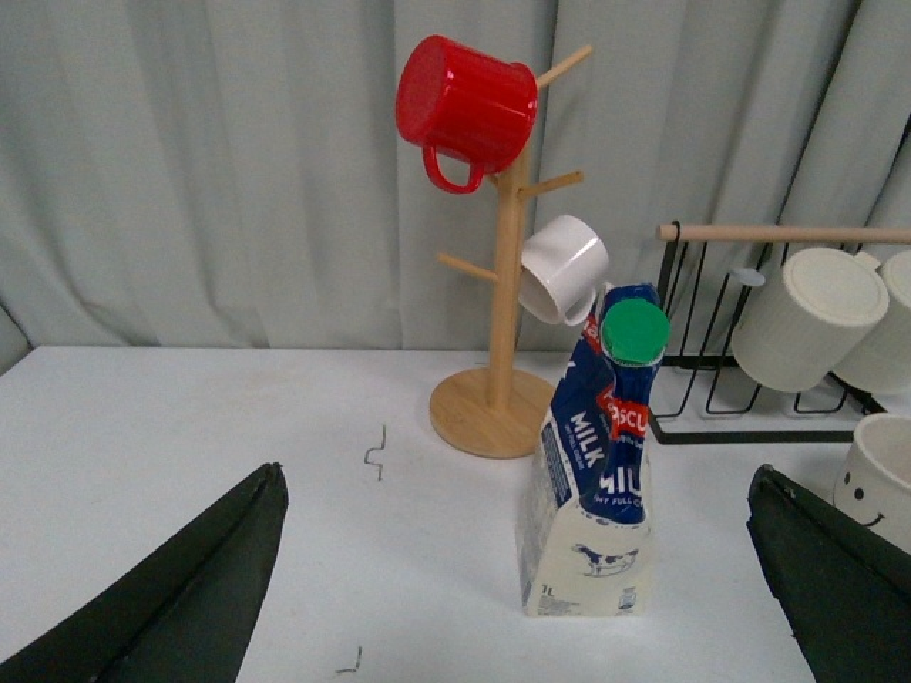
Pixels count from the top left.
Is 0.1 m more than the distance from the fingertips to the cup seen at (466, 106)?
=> No
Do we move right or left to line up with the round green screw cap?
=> Right
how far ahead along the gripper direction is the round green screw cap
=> 0.158 m
